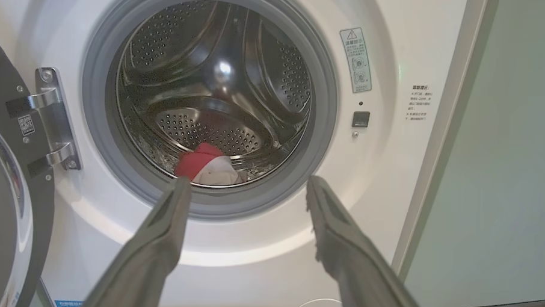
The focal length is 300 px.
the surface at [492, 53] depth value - 37.9 centimeters
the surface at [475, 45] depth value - 37.2 centimeters
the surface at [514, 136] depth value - 43.9 centimeters
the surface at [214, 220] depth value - 47.4 centimeters
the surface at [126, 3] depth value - 31.8 centimeters
